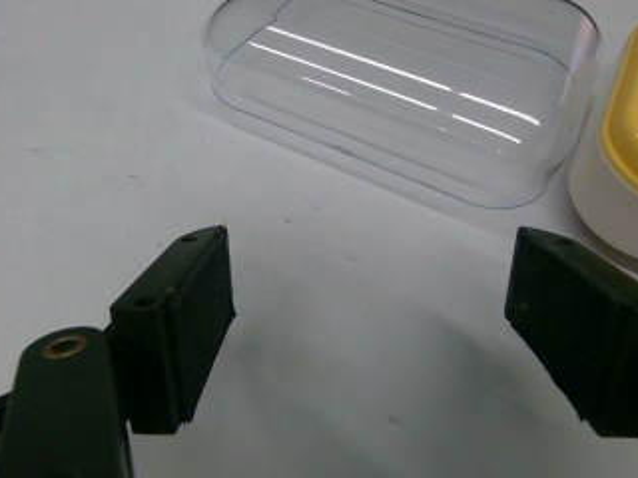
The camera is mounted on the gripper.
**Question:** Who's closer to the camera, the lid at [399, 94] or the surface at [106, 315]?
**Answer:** The surface at [106, 315] is in front.

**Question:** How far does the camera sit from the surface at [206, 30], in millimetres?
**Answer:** The camera is 185 mm from the surface at [206, 30].

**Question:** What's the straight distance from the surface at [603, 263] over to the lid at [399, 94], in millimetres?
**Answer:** That's roughly 109 mm.

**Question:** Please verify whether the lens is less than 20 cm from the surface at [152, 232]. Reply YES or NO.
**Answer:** YES

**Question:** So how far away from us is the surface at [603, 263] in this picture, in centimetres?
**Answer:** That's 7.7 cm.

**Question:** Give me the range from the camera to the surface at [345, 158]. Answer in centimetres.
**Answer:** Somewhere near 14.6 cm.

